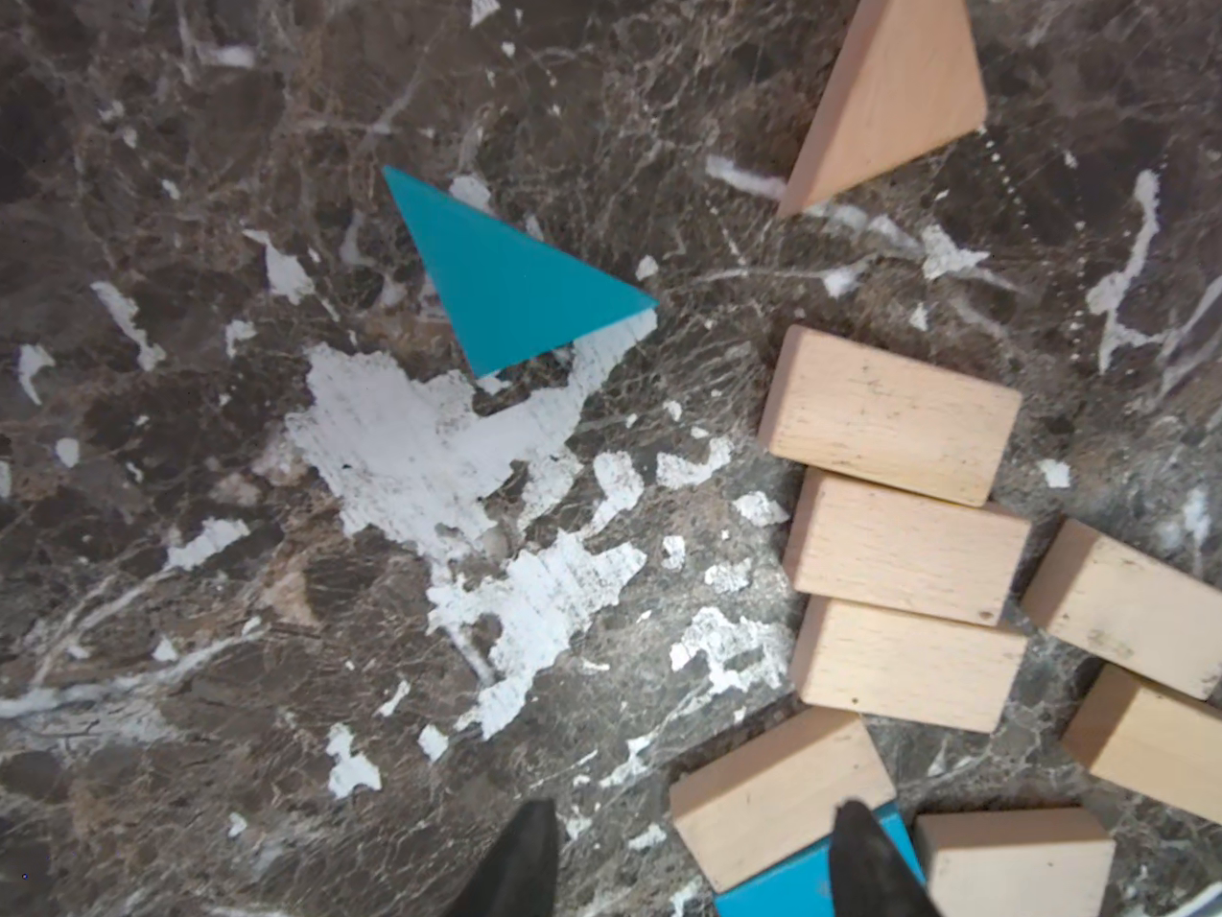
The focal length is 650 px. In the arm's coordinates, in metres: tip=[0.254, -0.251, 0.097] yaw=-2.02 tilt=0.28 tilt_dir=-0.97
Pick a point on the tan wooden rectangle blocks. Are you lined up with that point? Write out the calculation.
Tan wooden rectangle blocks: at (906, 553)
Going straight down, the gripper lands at: (650, 593)
Offset right in the image ≈ 0.065 m
Offset up in the image ≈ 0.012 m
Image right, in the arm's axes = (cos(yaw), sin(yaw)) = (cos(-2.02), sin(-2.02)) = (-0.434, -0.901)
Image up, in the arm's axes = (-sin(yaw), cos(yaw)) = (0.901, -0.434)
Move = offset right × image right + offset up × image up = 0.065 × (-0.434, -0.901) + 0.012 × (0.901, -0.434) = (-0.017, -0.064) m
Target = tip + move = (0.254, -0.251) + (-0.017, -0.064) = (0.237, -0.315) m
Length of the move = √((-0.017)² + (-0.064)²) = 0.066 m
Lined up (within 0.02 m)? 0.066 ≥ 0.02, so no
